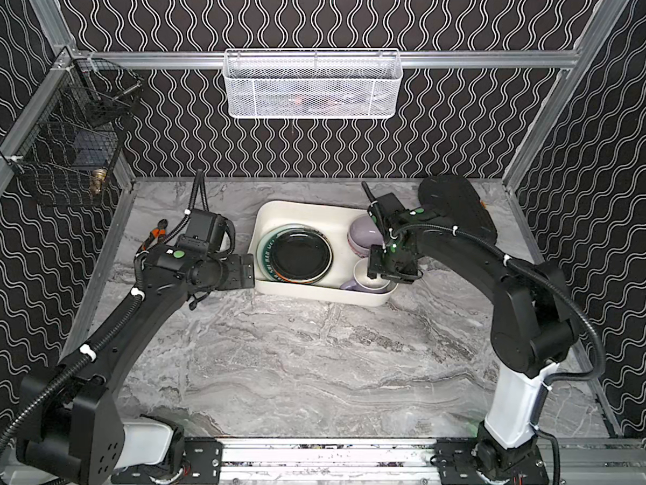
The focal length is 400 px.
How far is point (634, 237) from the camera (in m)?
0.796
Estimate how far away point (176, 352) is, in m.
0.895
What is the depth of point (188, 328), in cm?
93.1
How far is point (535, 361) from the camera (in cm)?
51.0
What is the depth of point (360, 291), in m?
0.908
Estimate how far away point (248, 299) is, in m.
0.975
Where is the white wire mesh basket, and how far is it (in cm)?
(362, 88), 96.3 cm
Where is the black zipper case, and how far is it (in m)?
(463, 195), 1.110 m
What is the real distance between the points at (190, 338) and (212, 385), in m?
0.119
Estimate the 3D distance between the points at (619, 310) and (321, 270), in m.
0.625
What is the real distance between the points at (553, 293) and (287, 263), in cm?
58.6
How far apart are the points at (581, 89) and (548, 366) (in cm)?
74.1
